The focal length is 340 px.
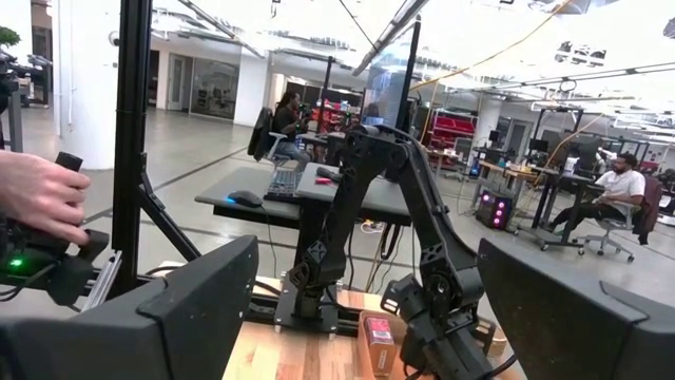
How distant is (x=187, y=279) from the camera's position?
7.4 centimetres

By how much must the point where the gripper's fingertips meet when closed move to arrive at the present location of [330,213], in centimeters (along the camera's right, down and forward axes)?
(-2.4, 2.1, 50.7)

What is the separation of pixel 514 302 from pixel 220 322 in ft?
0.244

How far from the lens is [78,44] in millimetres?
3433

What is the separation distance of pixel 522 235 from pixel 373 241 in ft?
7.455

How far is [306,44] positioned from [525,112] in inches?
131.23

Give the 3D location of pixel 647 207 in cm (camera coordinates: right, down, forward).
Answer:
(317.2, 15.9, 348.4)

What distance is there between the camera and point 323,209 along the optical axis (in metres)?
1.198

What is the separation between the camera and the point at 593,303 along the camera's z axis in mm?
65

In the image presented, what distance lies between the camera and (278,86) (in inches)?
206.27

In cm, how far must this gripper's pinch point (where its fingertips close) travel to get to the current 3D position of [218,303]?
4.9

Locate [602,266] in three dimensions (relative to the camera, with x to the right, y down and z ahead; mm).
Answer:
(2918, 822, 3740)

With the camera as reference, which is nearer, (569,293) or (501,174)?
(569,293)

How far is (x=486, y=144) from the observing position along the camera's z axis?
5102mm

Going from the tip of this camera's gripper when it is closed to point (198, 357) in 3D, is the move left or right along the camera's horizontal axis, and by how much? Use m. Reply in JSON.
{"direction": "left", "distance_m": 0.040}

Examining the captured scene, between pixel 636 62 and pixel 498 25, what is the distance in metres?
1.696

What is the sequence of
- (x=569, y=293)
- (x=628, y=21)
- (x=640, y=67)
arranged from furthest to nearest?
(x=640, y=67) > (x=628, y=21) > (x=569, y=293)

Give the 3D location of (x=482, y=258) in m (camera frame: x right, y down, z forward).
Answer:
(0.045, 0.021, 0.107)

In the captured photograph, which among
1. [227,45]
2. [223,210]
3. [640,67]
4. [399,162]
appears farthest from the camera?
[227,45]

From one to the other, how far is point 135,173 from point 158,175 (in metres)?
3.703

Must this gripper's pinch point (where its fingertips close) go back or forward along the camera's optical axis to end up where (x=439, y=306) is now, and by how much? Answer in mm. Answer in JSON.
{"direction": "forward", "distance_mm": 328}

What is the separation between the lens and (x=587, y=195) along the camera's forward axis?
396.5cm

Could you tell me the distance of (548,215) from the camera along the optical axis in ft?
14.246

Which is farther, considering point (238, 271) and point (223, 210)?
point (223, 210)

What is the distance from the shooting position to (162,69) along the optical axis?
202.47 inches

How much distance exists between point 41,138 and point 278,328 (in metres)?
4.538

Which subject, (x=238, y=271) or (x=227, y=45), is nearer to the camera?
(x=238, y=271)
